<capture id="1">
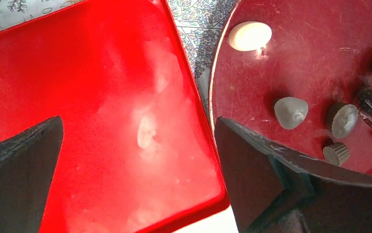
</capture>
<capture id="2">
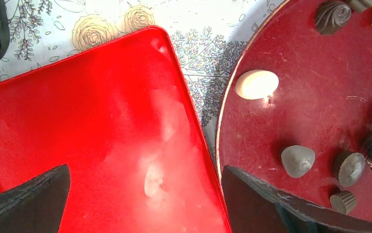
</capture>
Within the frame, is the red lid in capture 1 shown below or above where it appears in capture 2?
above

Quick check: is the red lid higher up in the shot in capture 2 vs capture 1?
no

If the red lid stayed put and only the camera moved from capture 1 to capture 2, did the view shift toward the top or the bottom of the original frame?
the top

